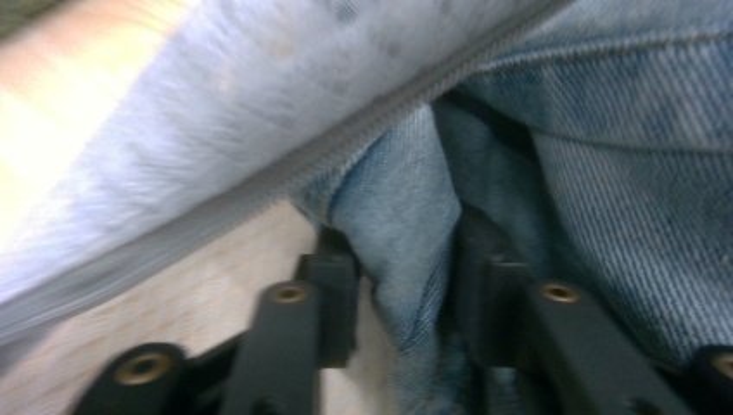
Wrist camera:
Which of the spot at column 401, row 317 and the spot at column 120, row 388 is at the front, depth-wise? the spot at column 120, row 388
Could you estimate how far the spot at column 56, row 97 is from the camera? about 5.7 inches
Could you estimate how far the spot at column 427, row 137 is from the camera? about 3.5 inches
Tell me the distance between the spot at column 120, row 388 and the spot at column 64, row 315. about 2.2 inches
How far does the spot at column 135, row 260 lie from the point of view of this shot? about 3.8 inches
Estimate depth: the spot at column 154, row 30. about 6.4 inches
Along the viewing direction, how far away is the spot at column 64, row 315? about 3.7 inches
